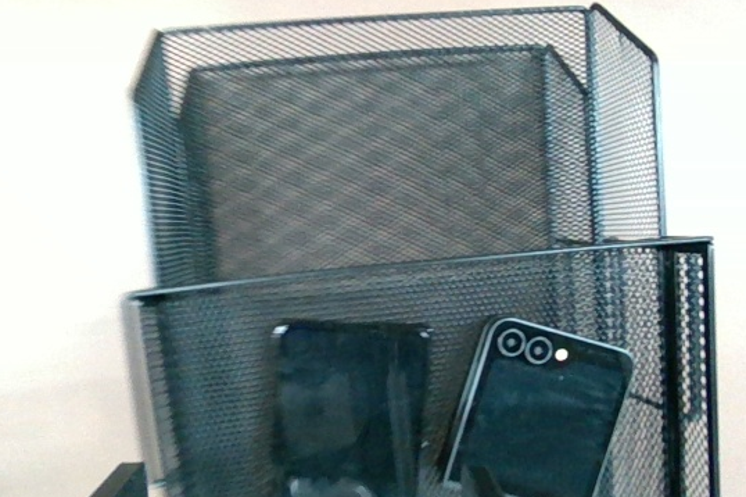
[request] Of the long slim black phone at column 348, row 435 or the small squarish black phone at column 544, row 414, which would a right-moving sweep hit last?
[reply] The small squarish black phone
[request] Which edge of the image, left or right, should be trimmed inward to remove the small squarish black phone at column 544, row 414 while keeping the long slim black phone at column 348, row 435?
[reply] Right
